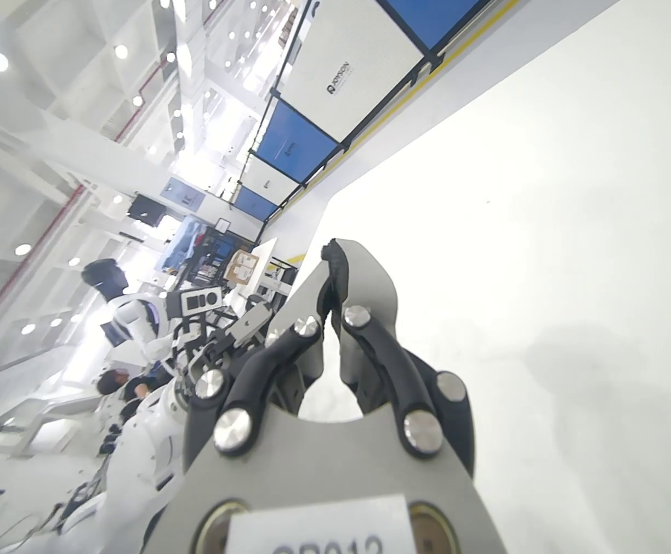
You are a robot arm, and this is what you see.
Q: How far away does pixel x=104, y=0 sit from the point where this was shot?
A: 380.6 cm.
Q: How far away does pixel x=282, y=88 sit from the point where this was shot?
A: 262.7 cm.
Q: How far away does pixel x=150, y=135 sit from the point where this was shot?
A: 544.1 cm.
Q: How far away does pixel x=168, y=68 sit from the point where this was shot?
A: 516.5 cm.
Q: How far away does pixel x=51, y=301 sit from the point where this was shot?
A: 531.0 cm.
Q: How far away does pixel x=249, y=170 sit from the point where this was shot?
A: 400.6 cm.
